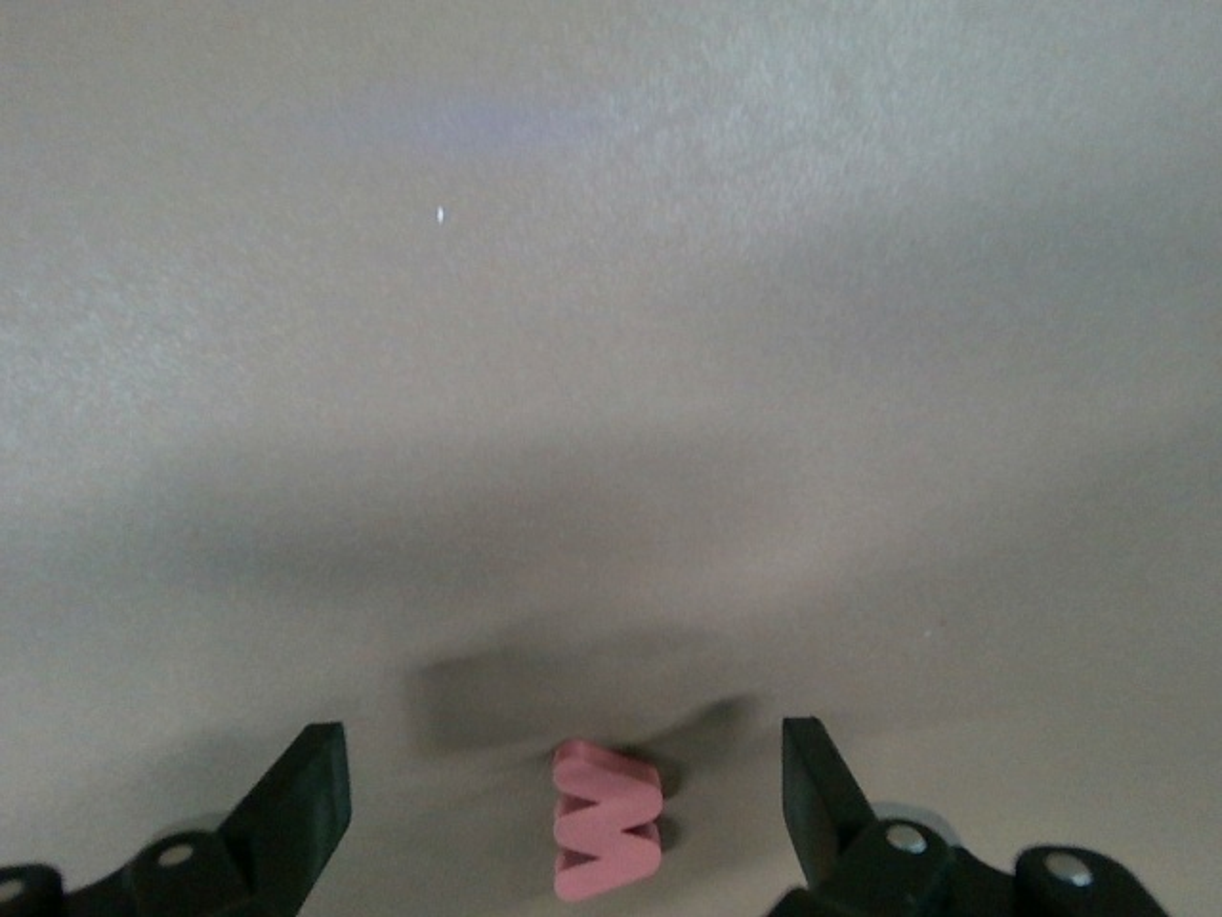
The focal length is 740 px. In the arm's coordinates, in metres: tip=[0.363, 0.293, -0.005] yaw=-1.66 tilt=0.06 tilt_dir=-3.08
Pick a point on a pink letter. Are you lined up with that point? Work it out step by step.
Pink letter: pixel (606, 818)
Spot straight below the gripper: (566, 730)
Error right in the image ~ 0.009 m
Error up in the image ~ -0.017 m
Image right, in the arm's axes = (cos(yaw), sin(yaw)) = (cos(-1.66), sin(-1.66)) = (-0.089, -0.996)
Image up, in the arm's axes = (-sin(yaw), cos(yaw)) = (0.996, -0.089)
Move = error right * image right + error up * image up = 0.009 * (-0.089, -0.996) + (-0.017) * (0.996, -0.089) = (-0.018, -0.007) m
Goal = tip + move = (0.363, 0.293) + (-0.018, -0.007) = (0.345, 0.286) m
Length of the move = sqrt((-0.018)**2 + (-0.007)**2) = 0.019 m
Lined up (within 0.02 m)? 0.019 < 0.02, so yes
